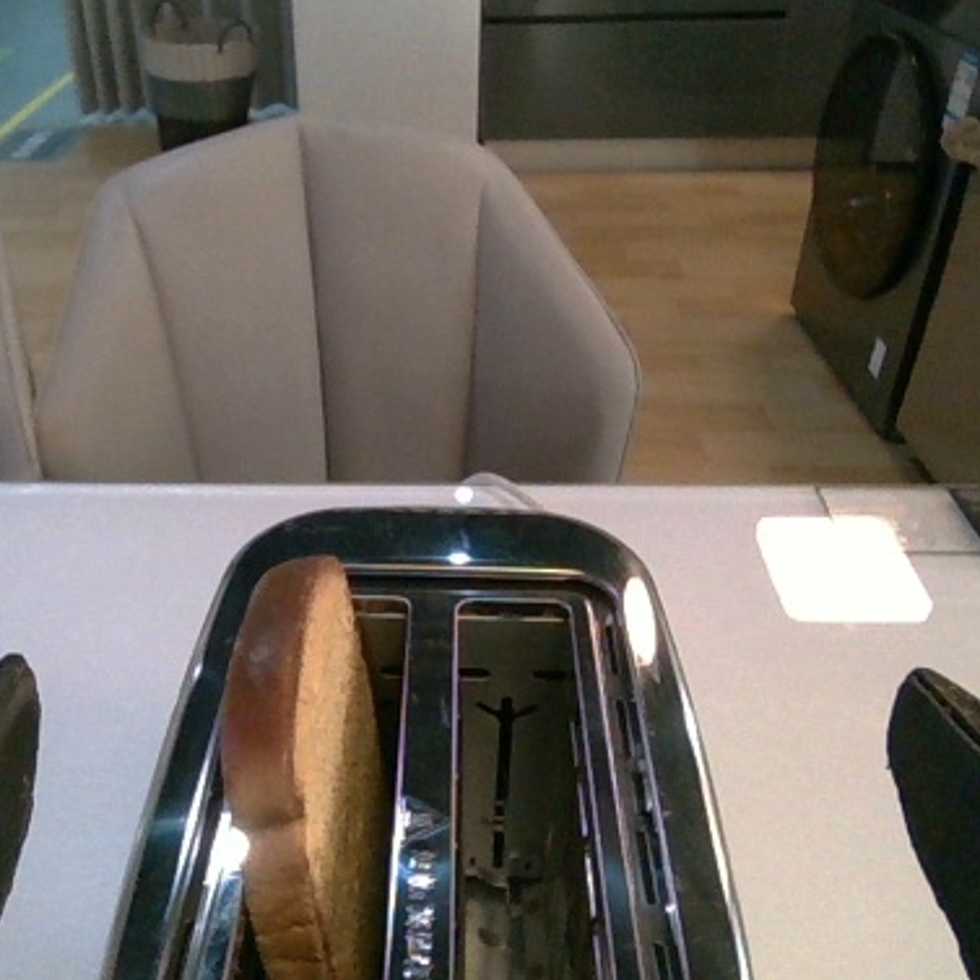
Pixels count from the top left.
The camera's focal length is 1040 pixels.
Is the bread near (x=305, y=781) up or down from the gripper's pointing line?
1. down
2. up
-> 1
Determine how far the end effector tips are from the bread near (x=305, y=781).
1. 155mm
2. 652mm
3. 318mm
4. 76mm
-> 1
